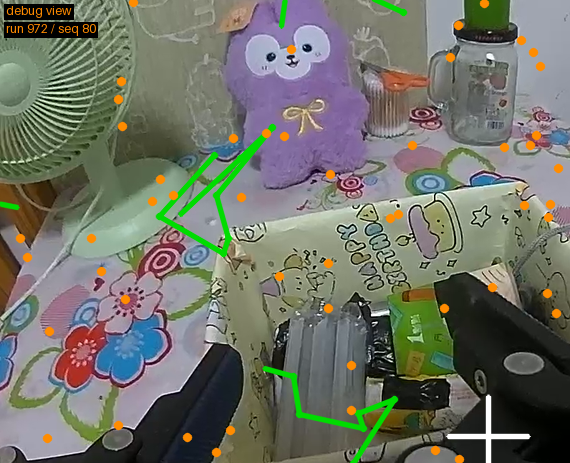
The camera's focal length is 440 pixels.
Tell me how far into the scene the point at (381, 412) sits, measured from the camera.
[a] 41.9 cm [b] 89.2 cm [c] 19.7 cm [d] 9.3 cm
c
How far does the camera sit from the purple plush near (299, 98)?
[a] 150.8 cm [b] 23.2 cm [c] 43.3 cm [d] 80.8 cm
c
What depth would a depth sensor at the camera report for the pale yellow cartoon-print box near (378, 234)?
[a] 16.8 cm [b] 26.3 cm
b
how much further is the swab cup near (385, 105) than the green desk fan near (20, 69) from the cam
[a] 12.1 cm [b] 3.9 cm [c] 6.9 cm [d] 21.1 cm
d
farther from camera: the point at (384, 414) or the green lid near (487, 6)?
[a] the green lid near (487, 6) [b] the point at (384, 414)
a
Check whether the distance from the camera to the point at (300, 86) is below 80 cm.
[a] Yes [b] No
a
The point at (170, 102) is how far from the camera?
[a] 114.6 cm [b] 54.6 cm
b
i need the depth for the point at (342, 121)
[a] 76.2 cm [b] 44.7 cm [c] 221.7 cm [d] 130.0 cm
b
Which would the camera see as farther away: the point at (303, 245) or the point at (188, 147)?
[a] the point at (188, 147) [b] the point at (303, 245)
a
